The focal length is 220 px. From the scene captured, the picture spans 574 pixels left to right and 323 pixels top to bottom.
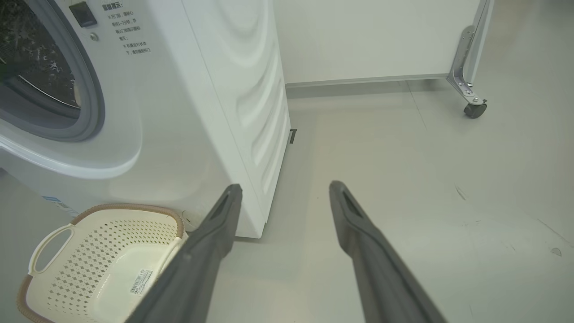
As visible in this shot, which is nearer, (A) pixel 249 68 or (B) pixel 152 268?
(A) pixel 249 68

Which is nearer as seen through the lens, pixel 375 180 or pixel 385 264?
pixel 385 264

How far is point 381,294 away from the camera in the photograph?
0.203 feet

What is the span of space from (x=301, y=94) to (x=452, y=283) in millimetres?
822

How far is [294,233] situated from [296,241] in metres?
0.021

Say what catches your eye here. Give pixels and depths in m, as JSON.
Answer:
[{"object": "small black wheel", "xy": [474, 110], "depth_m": 0.705}, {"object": "grey seal", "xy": [96, 112], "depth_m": 0.309}, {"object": "white panel", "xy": [367, 36], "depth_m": 0.756}]

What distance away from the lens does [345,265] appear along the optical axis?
0.452 meters

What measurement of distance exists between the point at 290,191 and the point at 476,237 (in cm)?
42.4

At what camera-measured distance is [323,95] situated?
37.43 inches

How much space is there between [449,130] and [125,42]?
829mm

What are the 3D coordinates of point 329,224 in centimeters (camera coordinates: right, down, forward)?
(9.9, 15.1, 52.3)

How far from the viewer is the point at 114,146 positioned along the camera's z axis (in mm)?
361

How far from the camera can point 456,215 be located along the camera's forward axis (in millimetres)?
495

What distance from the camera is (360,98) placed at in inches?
35.55

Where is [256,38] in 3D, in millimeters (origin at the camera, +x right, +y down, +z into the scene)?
(-59, -236, 428)

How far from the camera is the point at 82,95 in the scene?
289mm

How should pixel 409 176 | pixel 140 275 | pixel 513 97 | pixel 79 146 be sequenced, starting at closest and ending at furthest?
pixel 79 146 → pixel 140 275 → pixel 409 176 → pixel 513 97

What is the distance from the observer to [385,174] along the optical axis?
23.91 inches
